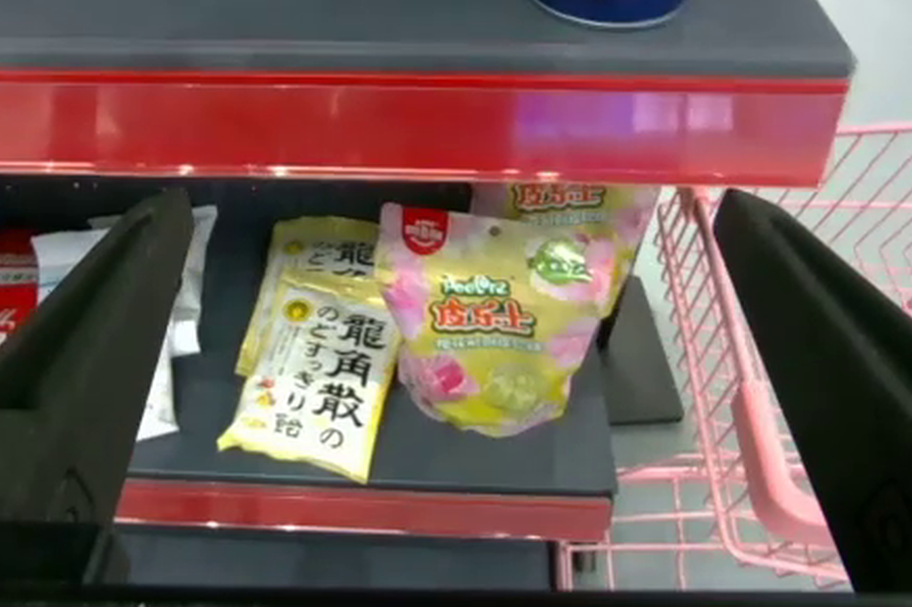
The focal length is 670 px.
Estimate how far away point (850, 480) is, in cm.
8.9
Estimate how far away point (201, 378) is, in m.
0.621
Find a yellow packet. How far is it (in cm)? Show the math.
Location: (314, 389)
Edges: (292, 460), (332, 291)
Apparent size = sqrt((332 - 292)^2 + (460 - 291)^2) = 174 px
Actual size ≈ 16.4 cm
Distance from the camera = focal length * actual size / apparent size = 670 * 16.4 / 174 = 63.1 cm
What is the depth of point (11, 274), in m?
0.675
